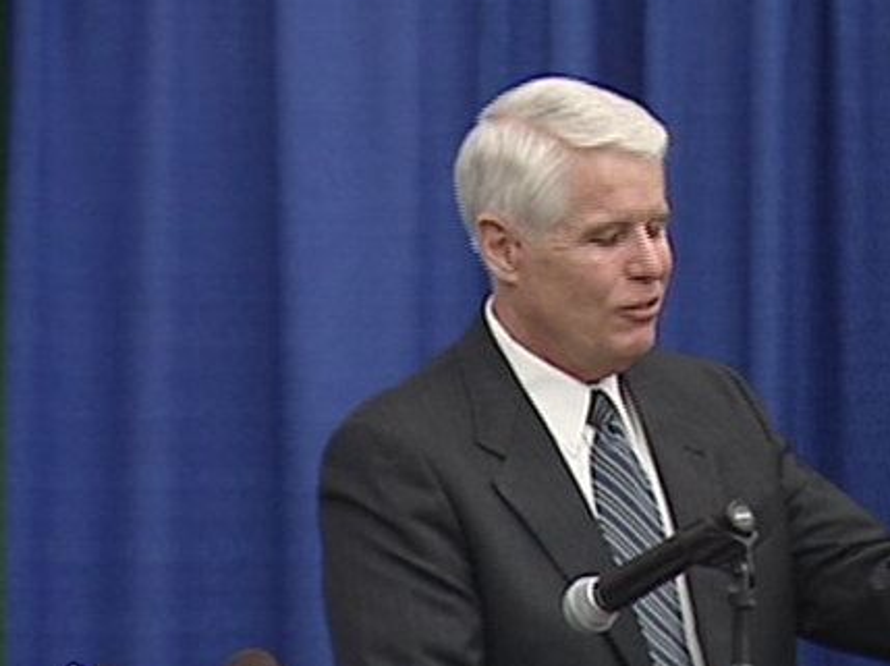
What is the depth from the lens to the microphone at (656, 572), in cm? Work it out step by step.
Opposite edges: (563, 617), (755, 523)
True size across the view ≈ 20.2 cm
Apparent size = sqrt((755 - 563)^2 + (617 - 523)^2) = 214 px
Focal length ≈ 5640 px
Distance from the camera = focal length * true size / apparent size = 5640 * 20.2 / 214 = 532.4 cm
